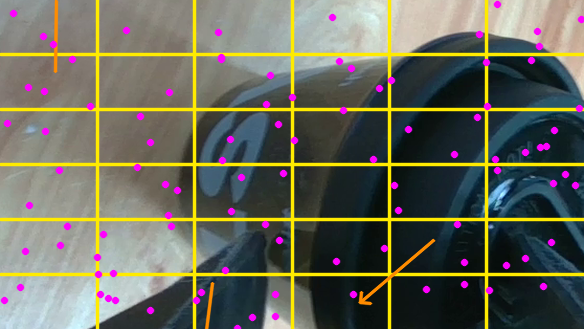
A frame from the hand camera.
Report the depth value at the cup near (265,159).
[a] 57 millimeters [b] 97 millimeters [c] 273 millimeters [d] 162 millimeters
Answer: [d] 162 millimeters
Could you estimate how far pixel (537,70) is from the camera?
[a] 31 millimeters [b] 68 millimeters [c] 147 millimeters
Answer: [c] 147 millimeters
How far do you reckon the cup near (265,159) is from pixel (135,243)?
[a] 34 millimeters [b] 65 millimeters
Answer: [b] 65 millimeters
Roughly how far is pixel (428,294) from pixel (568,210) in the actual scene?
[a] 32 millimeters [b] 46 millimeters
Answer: [b] 46 millimeters
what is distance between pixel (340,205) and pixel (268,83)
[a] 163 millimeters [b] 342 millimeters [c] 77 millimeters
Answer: [c] 77 millimeters
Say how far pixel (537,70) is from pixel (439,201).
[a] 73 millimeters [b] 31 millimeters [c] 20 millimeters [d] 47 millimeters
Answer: [d] 47 millimeters
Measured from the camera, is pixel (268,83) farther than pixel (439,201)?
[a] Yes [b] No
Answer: [a] Yes
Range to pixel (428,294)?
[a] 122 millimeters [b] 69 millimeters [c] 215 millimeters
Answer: [a] 122 millimeters
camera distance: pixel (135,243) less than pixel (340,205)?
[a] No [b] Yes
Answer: [a] No
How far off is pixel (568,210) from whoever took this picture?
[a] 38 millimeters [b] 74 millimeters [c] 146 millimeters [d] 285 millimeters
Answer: [c] 146 millimeters
